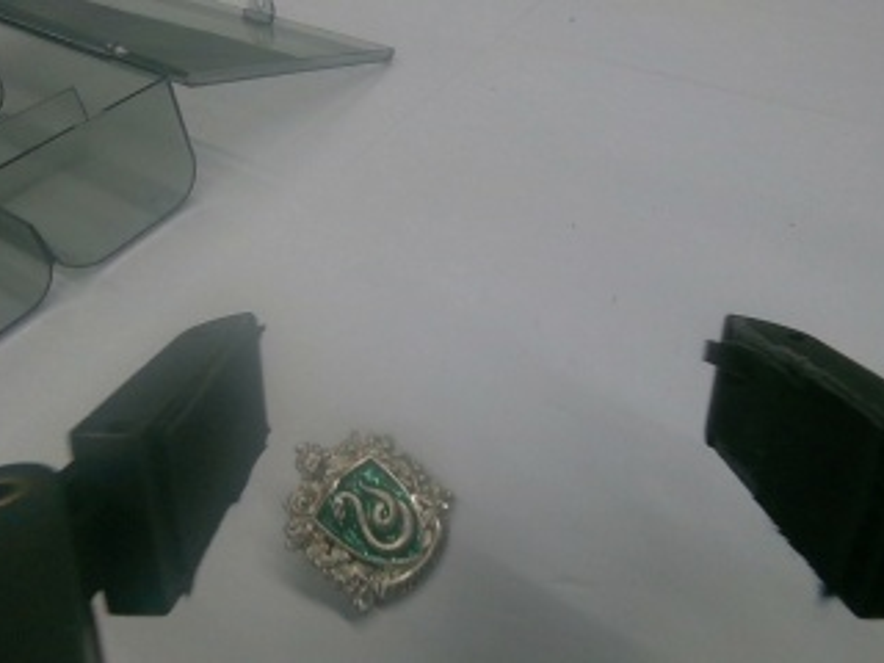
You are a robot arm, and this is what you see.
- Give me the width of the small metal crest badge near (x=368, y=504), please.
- Approximately 1.5in.
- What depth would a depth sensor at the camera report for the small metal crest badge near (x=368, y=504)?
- Approximately 5.2in.
